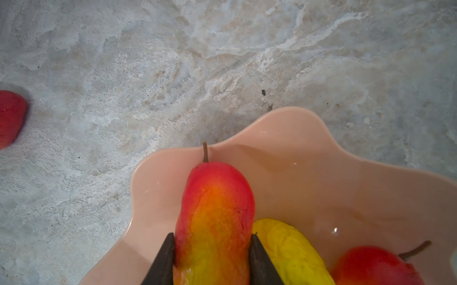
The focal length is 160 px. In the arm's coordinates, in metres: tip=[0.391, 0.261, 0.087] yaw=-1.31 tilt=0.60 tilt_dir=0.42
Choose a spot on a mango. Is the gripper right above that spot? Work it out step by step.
Mango: at (217, 197)
Spot straight below the gripper: (220, 241)
Offset right in the picture ≈ 0.000 m
Offset up in the picture ≈ 0.026 m
Picture right, in the arm's axes = (cos(yaw), sin(yaw)) = (cos(-1.31), sin(-1.31)) = (0.258, -0.966)
Picture up, in the arm's axes = (-sin(yaw), cos(yaw)) = (0.966, 0.258)
Move = offset right × picture right + offset up × picture up = 0.000 × (0.258, -0.966) + 0.026 × (0.966, 0.258) = (0.025, 0.007) m
New position = tip + move = (0.391, 0.261) + (0.025, 0.007) = (0.416, 0.268) m
Distance to move = √(0.025² + 0.007²) = 0.026 m
Lined up (within 0.02 m)? 0.026 ≥ 0.02, so no
